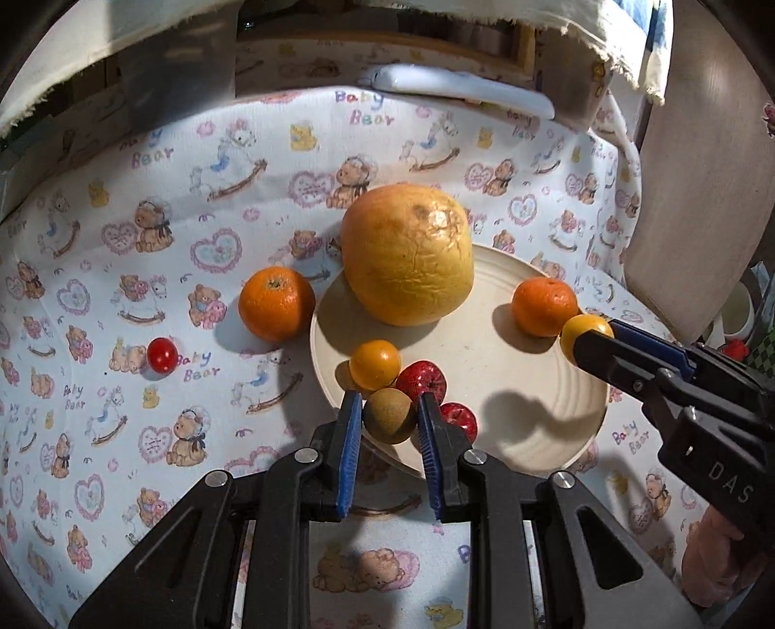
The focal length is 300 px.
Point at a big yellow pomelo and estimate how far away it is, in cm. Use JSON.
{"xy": [410, 254], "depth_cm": 14.0}
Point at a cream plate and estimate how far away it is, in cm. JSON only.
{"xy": [533, 436], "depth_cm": 14.8}
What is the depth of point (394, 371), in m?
0.154
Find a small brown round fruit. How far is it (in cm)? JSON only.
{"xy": [390, 416], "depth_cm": 11.5}
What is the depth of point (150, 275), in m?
0.154
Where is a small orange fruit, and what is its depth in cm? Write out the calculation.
Pixel: (374, 364)
Edges: (350, 373), (400, 357)
Size in pixels = sqrt((400 - 350)**2 + (373 - 357)**2) = 52 px
True size ~ 2.8 cm
Depth = focal length * true size / size in pixels = 300 * 2.8 / 52 = 16.2 cm
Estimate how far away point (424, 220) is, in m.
0.139
